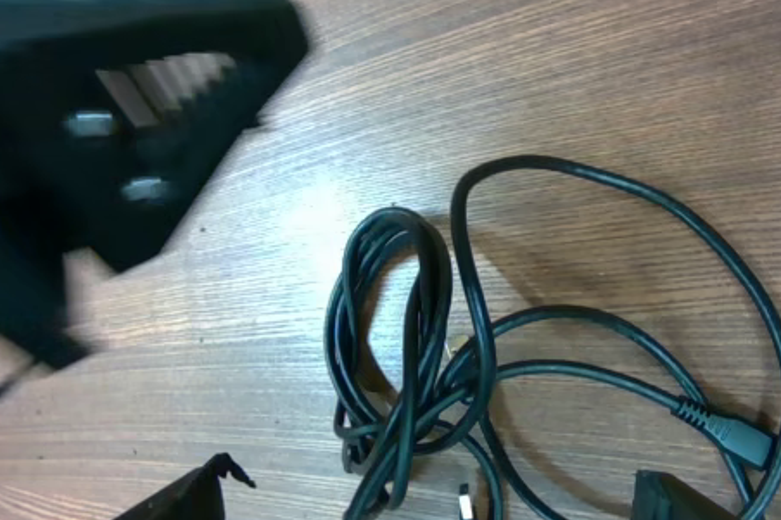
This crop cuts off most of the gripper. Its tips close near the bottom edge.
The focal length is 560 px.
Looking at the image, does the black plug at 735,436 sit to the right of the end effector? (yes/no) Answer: yes
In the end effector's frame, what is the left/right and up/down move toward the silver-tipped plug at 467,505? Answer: right 0.015 m, then down 0.128 m
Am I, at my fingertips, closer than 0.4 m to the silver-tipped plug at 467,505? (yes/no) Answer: yes
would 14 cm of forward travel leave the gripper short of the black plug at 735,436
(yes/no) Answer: no
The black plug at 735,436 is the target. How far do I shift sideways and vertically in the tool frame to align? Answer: right 0.112 m, then down 0.064 m
